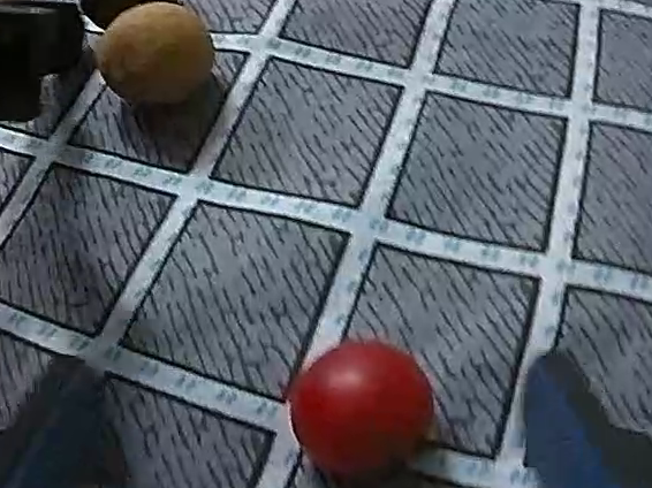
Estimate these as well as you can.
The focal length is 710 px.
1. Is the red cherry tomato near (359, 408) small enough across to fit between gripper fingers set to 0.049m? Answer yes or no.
Yes
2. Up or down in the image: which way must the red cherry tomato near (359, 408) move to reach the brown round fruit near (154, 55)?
Up
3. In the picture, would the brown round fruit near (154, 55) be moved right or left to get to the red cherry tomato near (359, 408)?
Right
